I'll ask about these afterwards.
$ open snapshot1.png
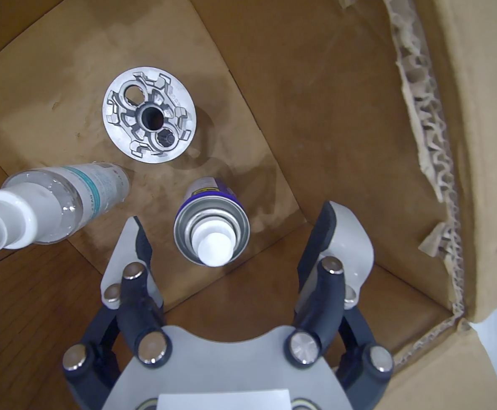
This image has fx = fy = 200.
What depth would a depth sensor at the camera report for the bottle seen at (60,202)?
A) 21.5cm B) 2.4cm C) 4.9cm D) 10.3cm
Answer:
D) 10.3cm
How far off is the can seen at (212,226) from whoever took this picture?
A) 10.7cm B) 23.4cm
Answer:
A) 10.7cm
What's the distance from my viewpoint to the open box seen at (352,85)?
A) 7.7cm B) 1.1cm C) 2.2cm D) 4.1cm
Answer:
A) 7.7cm
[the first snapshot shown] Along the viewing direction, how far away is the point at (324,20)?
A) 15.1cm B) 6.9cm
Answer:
B) 6.9cm
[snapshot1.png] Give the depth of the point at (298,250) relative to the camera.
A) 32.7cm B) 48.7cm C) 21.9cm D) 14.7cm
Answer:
C) 21.9cm
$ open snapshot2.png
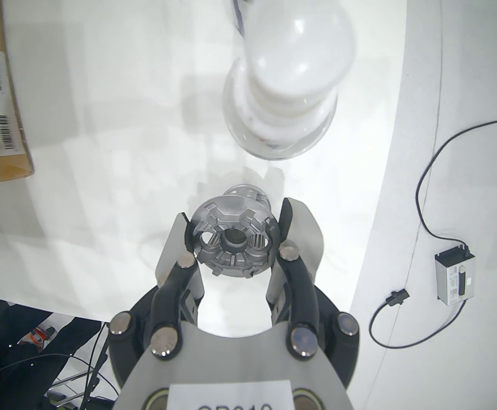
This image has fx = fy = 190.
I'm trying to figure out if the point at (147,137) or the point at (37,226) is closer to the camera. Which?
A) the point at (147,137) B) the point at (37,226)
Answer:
A) the point at (147,137)
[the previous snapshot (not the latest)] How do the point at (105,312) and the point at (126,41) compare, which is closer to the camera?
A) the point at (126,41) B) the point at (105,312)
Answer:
B) the point at (105,312)
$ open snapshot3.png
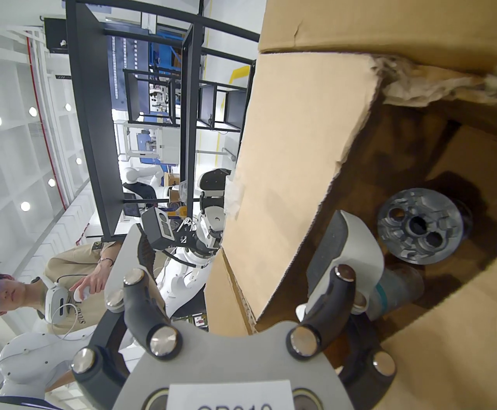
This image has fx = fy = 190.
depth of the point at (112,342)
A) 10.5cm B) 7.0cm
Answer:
B) 7.0cm
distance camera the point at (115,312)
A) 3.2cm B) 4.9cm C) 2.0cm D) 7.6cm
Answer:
D) 7.6cm
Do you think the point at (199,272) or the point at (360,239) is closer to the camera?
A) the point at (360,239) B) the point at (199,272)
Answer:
A) the point at (360,239)
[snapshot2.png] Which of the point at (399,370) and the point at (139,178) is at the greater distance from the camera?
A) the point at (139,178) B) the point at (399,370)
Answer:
B) the point at (399,370)
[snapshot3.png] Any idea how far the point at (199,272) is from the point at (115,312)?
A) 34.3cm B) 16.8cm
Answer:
A) 34.3cm
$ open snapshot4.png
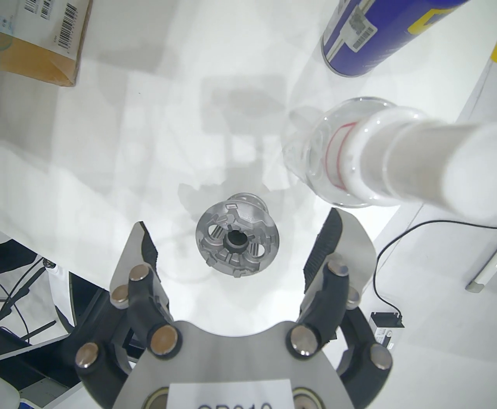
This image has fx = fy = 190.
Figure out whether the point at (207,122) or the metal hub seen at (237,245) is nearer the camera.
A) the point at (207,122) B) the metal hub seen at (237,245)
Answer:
B) the metal hub seen at (237,245)
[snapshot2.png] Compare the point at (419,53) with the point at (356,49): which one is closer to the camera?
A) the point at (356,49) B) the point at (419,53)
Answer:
A) the point at (356,49)
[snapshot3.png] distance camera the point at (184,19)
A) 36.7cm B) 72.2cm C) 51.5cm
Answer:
C) 51.5cm
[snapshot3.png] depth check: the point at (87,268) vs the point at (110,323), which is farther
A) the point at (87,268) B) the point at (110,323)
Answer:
A) the point at (87,268)
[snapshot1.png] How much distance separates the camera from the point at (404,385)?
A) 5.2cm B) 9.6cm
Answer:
B) 9.6cm
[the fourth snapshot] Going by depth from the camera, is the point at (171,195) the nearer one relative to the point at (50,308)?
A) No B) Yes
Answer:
B) Yes
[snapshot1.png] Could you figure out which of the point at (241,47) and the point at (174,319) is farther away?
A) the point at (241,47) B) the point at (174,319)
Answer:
B) the point at (174,319)
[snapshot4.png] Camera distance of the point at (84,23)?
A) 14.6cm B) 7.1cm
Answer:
A) 14.6cm
